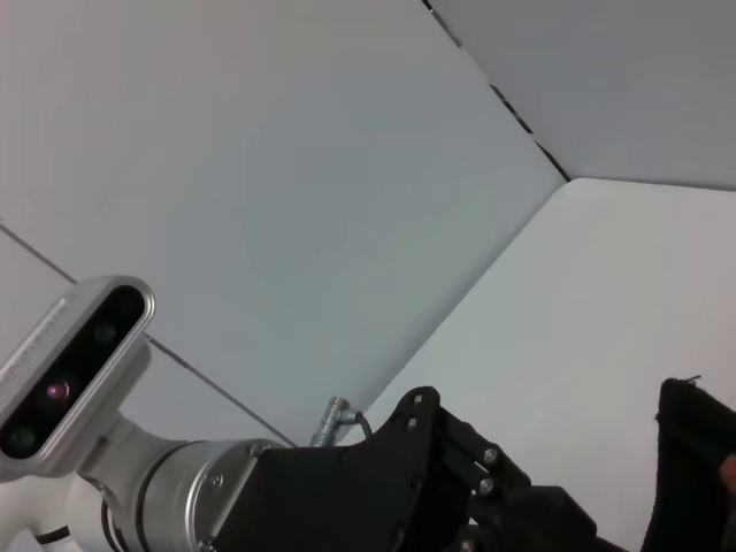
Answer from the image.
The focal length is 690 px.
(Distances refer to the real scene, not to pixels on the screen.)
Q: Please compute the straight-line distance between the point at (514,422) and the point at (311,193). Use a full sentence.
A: In the real scene, the point at (514,422) and the point at (311,193) are separated by 29 cm, point to point.
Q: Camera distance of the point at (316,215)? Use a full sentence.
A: The distance between the camera and the point at (316,215) comes out to 68 cm.
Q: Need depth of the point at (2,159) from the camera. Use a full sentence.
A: The camera sees the point at (2,159) at a depth of 57 cm.
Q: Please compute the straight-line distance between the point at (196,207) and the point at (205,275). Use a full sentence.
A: The distance separating the point at (196,207) and the point at (205,275) is roughly 6 cm.
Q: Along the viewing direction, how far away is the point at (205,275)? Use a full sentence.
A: The z-distance from the camera to the point at (205,275) is 65 cm.
